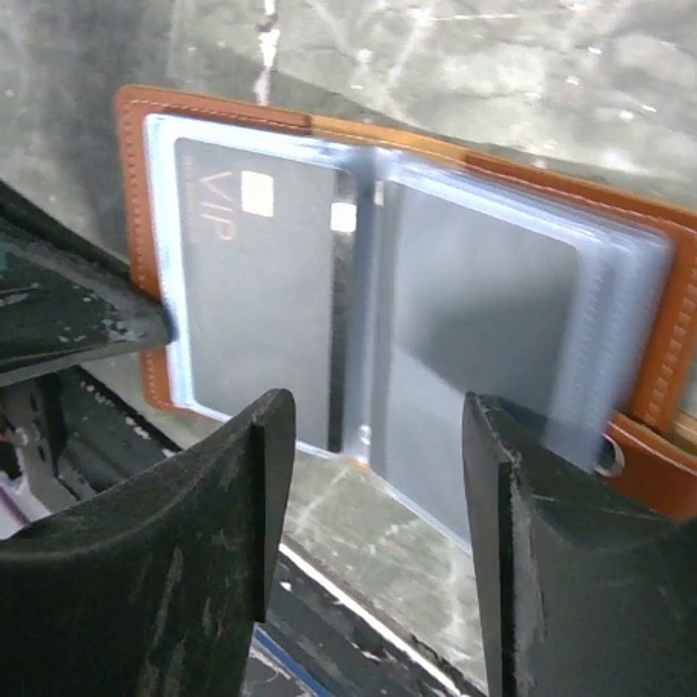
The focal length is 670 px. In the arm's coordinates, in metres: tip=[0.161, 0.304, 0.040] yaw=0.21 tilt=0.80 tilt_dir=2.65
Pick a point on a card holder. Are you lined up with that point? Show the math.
Card holder: pixel (656, 442)
Spot straight below the gripper: (436, 373)
Offset right in the image ≈ 0.054 m
Offset up in the image ≈ -0.002 m
Image right, in the arm's axes = (cos(yaw), sin(yaw)) = (cos(0.21), sin(0.21)) = (0.978, 0.208)
Image up, in the arm's axes = (-sin(yaw), cos(yaw)) = (-0.208, 0.978)
Move = offset right * image right + offset up * image up = 0.054 * (0.978, 0.208) + (-0.002) * (-0.208, 0.978) = (0.053, 0.009) m
Target = tip + move = (0.161, 0.304) + (0.053, 0.009) = (0.214, 0.313) m
Distance to move = sqrt(0.053^2 + 0.009^2) = 0.054 m
Lined up (within 0.02 m)? 0.054 >= 0.02, so no
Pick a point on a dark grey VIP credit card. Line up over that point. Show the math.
Dark grey VIP credit card: pixel (267, 206)
Spot straight below the gripper: (436, 373)
Offset right in the image ≈ -0.045 m
Offset up in the image ≈ 0.037 m
Image right, in the arm's axes = (cos(yaw), sin(yaw)) = (cos(0.21), sin(0.21)) = (0.978, 0.208)
Image up, in the arm's axes = (-sin(yaw), cos(yaw)) = (-0.208, 0.978)
Move = offset right * image right + offset up * image up = -0.045 * (0.978, 0.208) + 0.037 * (-0.208, 0.978) = (-0.052, 0.027) m
Target = tip + move = (0.161, 0.304) + (-0.052, 0.027) = (0.109, 0.331) m
Distance to move = sqrt((-0.052)^2 + 0.027^2) = 0.059 m
Lined up to begin with (within 0.02 m)? 0.059 >= 0.02, so no
